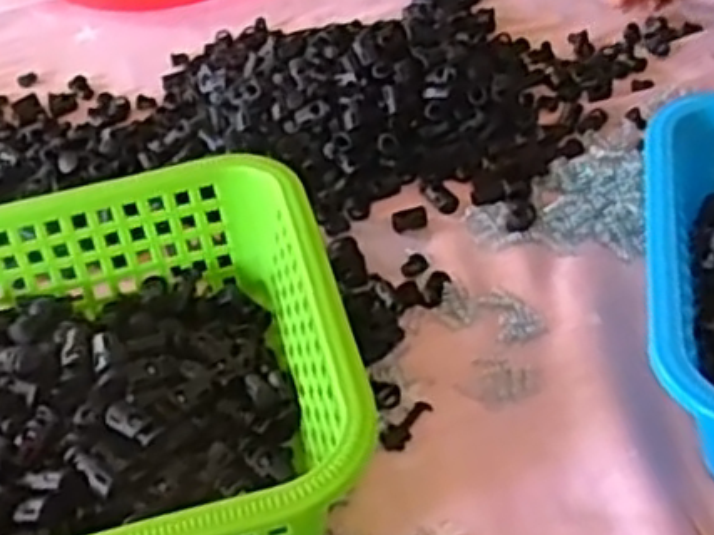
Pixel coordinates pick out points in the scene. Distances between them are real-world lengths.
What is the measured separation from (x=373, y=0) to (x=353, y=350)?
451 millimetres

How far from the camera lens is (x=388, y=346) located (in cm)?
49.8

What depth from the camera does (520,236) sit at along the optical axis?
1.806 ft

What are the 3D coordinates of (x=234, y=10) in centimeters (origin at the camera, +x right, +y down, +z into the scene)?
(-9.8, -20.6, 78.2)

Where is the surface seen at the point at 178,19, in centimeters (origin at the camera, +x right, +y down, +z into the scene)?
(-14.5, -20.1, 78.5)

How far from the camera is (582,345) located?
0.48 m

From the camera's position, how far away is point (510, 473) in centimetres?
44.1

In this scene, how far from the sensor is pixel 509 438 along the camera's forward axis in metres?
0.46

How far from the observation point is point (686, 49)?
2.260ft

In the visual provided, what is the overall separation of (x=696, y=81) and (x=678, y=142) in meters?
0.18

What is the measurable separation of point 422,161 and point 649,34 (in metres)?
0.22

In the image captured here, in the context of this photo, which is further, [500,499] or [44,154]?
[44,154]

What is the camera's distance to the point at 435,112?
1.998 ft

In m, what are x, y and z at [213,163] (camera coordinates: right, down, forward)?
(-0.073, -0.053, 0.493)

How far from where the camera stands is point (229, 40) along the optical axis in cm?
73.4

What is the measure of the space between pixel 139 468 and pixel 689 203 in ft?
1.01

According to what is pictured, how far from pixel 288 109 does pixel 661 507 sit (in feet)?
1.06

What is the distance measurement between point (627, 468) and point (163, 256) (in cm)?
24.9

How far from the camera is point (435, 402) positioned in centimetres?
47.7
